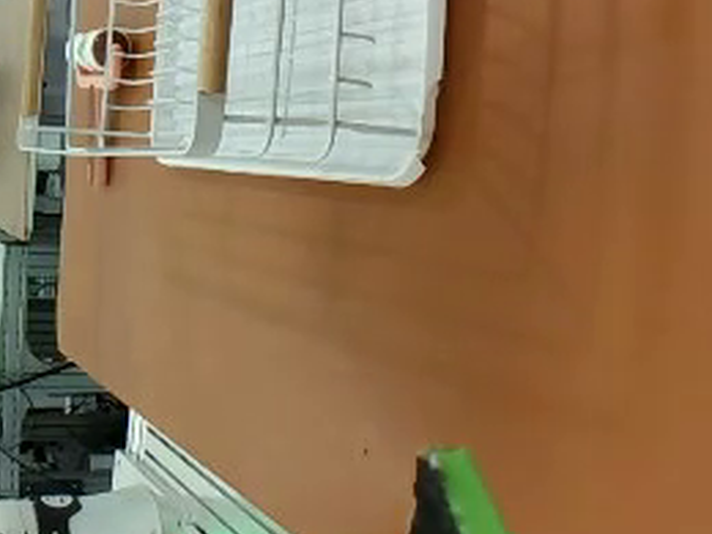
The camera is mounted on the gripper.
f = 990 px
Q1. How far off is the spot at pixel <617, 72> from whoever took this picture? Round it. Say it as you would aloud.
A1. Forty-four centimetres.

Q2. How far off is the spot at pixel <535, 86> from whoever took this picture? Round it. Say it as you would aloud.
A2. Fifty centimetres.

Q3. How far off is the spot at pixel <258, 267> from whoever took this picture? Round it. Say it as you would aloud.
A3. Seventy-six centimetres.

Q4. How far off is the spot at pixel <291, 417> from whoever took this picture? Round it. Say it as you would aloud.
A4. Seventy centimetres.

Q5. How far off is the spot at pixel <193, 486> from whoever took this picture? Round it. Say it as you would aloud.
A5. One hundred one centimetres.

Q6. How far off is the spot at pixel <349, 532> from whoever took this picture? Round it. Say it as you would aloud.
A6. Sixty-three centimetres.

